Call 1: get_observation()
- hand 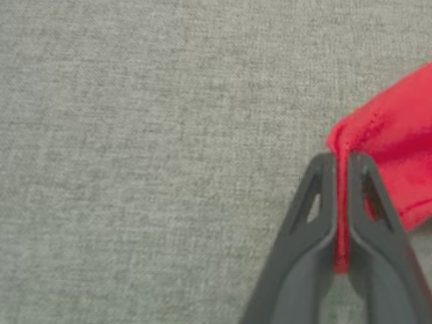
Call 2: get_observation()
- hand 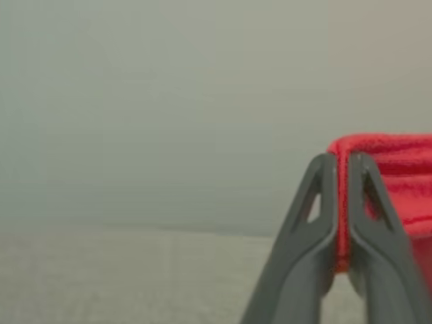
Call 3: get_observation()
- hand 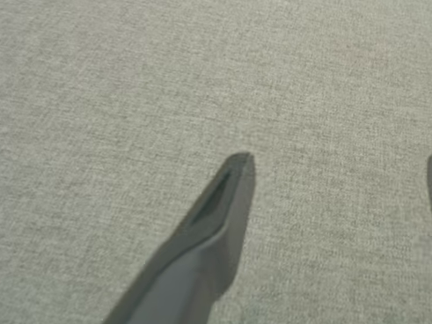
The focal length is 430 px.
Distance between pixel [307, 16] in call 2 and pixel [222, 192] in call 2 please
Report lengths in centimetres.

Estimated: 25.0 cm.

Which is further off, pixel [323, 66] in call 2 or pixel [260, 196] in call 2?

It would be pixel [260, 196] in call 2.

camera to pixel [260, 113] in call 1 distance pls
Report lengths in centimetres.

It's about 12.9 cm away.

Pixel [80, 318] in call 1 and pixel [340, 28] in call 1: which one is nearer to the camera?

Should be pixel [80, 318] in call 1.

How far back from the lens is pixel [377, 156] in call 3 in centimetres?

Roughly 18.2 cm.

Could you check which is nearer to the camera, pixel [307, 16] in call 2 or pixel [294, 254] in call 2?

Pixel [294, 254] in call 2 is closer to the camera.

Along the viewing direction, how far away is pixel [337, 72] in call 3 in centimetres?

21.9 cm from the camera.

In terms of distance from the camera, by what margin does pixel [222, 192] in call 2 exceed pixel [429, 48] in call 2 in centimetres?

It's 15.7 cm farther away.

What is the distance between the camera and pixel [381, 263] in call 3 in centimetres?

Its depth is about 15.2 cm.

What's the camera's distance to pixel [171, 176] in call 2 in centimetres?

The camera is 58.2 cm from pixel [171, 176] in call 2.

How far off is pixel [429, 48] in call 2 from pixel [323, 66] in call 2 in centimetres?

Just about 11.8 cm.

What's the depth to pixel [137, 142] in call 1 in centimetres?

13.1 cm, roughly.

